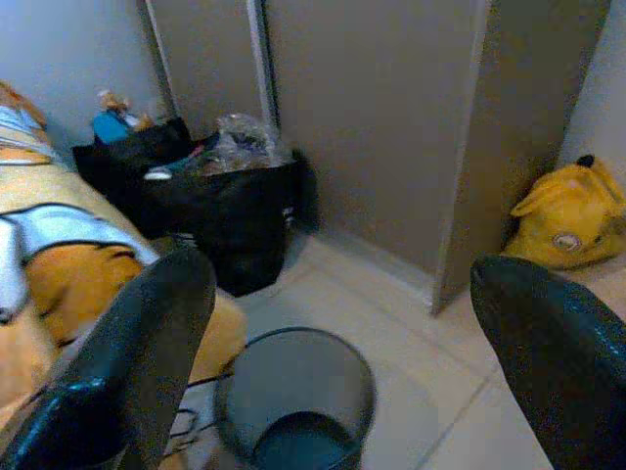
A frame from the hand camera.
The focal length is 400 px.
The distance between the lens and the point at [588, 405] is 64 millimetres.
Between the point at [268, 199] and the point at [588, 405], the distance is 930 millimetres.
A string stretched from the point at [233, 228] to the point at [491, 330] would measure 904 millimetres.
The direct distance between the point at [489, 269] and the point at [579, 128] works out to 1115 millimetres.
Seen from the camera, the point at [489, 269] lies at a depth of 94 millimetres.
From where the picture was taken, the point at [215, 150] is about 1046 millimetres away.
The estimated depth of the point at [268, 199] from the camera is 977 millimetres.
The distance from the camera to the point at [579, 128] is 975 millimetres.
